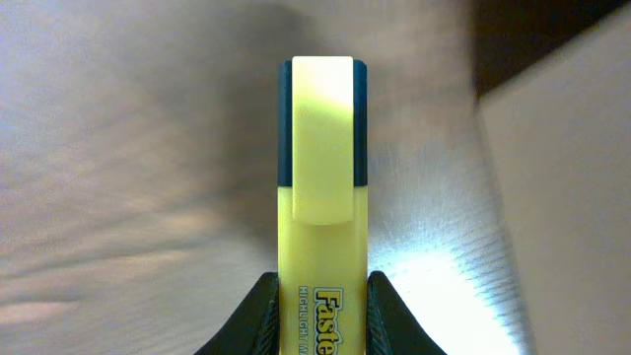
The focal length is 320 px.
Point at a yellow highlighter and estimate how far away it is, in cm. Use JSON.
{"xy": [322, 181], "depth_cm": 8.0}
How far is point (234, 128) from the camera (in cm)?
15.1
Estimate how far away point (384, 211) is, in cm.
14.4
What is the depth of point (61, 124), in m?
0.161
